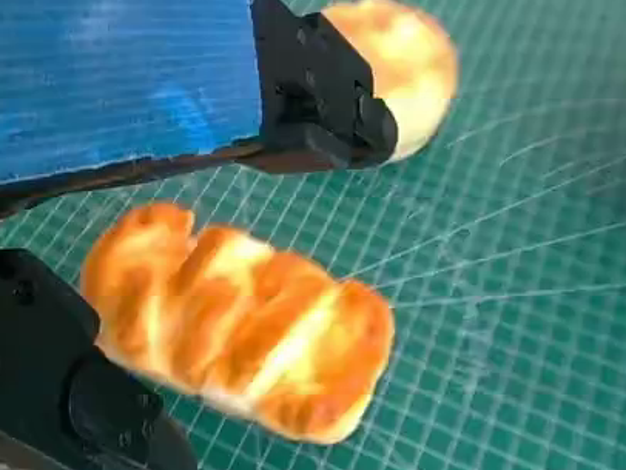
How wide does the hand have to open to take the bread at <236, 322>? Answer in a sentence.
It's about 6 centimetres across.
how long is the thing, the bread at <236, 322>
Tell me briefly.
Looks like 11 centimetres.
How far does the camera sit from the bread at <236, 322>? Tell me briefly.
Estimated at 19 centimetres.
